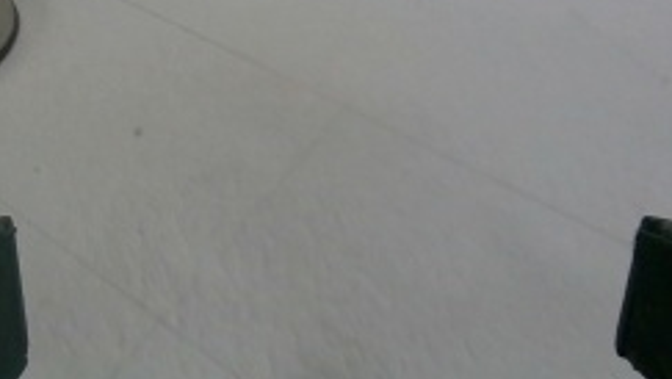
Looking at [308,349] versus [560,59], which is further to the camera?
[560,59]

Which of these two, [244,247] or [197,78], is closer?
[244,247]

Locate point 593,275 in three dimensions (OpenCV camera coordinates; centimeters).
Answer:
(6.9, 2.3, 17.2)

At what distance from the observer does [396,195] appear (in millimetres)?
183

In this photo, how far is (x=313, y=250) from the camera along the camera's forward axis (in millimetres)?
171

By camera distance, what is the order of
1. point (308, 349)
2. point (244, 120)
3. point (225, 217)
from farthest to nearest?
1. point (244, 120)
2. point (225, 217)
3. point (308, 349)

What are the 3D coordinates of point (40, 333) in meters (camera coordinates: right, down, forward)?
(-0.079, 0.038, 0.151)

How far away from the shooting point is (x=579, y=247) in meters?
0.176

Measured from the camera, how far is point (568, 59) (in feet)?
0.721

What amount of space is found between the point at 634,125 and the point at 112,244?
6.58 inches

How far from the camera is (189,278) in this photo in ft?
0.535

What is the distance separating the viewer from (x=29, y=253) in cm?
16.4

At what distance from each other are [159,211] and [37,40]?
0.311 feet

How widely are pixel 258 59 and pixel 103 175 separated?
6.9 centimetres

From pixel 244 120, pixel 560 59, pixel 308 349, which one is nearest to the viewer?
pixel 308 349

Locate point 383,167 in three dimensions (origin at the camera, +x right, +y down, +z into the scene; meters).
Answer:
(0.014, -0.007, 0.189)

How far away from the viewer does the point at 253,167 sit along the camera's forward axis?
7.33 inches

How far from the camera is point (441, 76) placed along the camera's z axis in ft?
0.696

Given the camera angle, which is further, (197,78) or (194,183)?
(197,78)

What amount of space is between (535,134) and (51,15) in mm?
182

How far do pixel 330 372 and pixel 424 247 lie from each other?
45mm

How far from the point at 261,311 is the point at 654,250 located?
0.323ft

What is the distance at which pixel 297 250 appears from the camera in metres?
0.170
